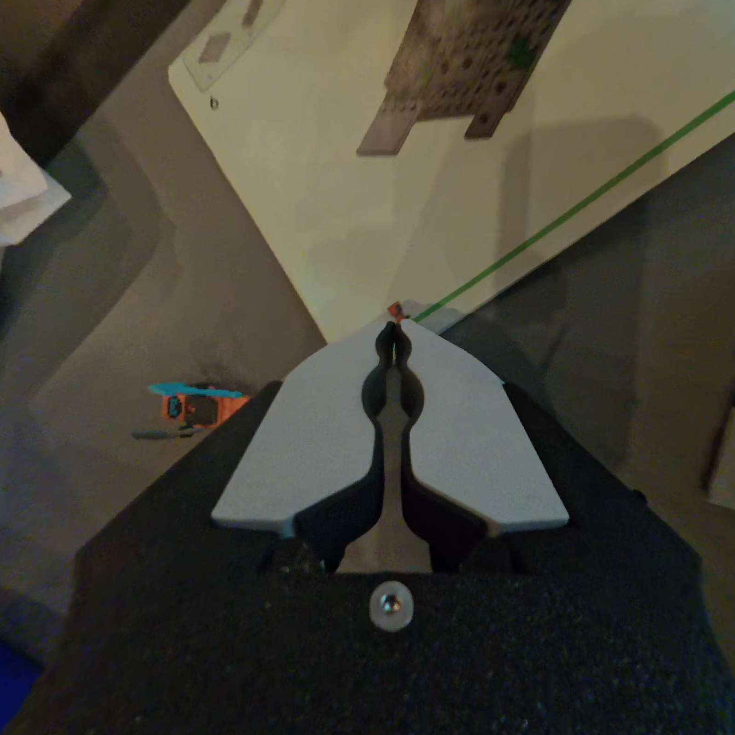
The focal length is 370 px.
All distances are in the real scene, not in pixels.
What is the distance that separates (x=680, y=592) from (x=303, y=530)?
0.192ft

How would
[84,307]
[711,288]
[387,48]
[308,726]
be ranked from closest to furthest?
[308,726], [711,288], [387,48], [84,307]

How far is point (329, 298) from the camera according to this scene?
16.1 cm

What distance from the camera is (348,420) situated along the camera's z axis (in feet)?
0.278

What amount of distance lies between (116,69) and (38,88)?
56 millimetres

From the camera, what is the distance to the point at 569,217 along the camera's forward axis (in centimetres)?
11.9

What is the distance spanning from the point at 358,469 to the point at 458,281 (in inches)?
3.67

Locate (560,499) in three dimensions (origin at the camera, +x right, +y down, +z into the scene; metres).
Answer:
(0.036, 0.024, 0.066)

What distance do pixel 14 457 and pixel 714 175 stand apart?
0.365 m

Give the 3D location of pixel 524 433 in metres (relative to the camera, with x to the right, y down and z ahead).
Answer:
(0.035, 0.014, 0.079)

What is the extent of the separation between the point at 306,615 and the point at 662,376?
0.134 metres

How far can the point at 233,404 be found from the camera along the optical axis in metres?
0.176

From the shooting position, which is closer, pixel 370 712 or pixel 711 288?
pixel 370 712

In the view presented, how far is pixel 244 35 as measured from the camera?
16.3cm

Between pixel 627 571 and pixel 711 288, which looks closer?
pixel 627 571

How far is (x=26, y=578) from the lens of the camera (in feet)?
0.812

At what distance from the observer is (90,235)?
207 mm

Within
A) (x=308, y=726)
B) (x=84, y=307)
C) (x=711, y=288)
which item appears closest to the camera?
(x=308, y=726)

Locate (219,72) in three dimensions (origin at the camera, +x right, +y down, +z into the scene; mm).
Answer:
(-66, -135, 169)

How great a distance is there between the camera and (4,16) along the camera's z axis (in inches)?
8.44

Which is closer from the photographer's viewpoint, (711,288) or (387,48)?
(711,288)

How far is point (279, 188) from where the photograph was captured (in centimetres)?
16.5

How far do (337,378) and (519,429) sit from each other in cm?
4.6
